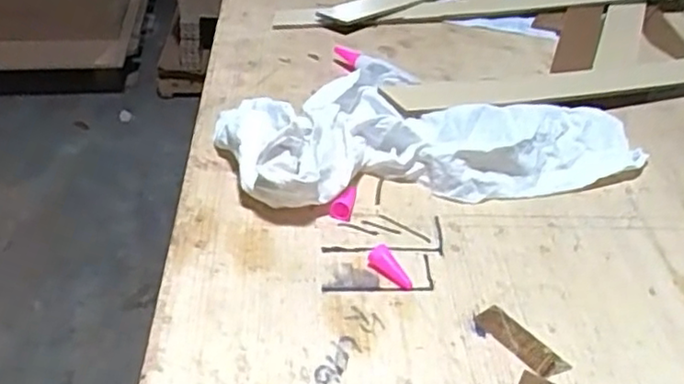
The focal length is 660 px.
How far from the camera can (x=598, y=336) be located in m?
0.405

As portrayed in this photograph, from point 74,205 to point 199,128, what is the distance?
4.237 feet

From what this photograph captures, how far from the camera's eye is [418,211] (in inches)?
19.09

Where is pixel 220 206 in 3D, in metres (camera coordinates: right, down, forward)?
(-0.088, 0.010, 0.480)

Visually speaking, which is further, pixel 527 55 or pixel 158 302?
pixel 527 55

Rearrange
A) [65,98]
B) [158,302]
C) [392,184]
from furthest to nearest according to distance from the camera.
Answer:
[65,98] > [392,184] > [158,302]

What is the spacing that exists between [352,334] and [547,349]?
11.6 centimetres

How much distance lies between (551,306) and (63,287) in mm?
1290

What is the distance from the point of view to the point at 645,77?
0.621 metres

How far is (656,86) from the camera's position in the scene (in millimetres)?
621

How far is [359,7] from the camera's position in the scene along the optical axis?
2.348 feet

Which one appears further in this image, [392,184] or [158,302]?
[392,184]

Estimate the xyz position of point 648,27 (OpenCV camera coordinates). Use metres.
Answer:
(0.348, -0.187, 0.752)

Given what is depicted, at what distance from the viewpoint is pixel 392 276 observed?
0.430m

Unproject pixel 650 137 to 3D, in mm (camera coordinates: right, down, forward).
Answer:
(265, -47, 571)

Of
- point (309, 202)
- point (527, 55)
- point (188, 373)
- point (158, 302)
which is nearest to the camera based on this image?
point (188, 373)

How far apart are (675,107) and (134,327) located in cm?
114.0

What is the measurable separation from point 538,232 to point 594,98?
7.25 inches

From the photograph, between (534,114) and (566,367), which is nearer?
(566,367)

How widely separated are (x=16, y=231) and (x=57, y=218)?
99 millimetres

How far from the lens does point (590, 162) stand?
538 mm

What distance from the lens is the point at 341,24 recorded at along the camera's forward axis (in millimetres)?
690

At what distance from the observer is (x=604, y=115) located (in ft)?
1.886
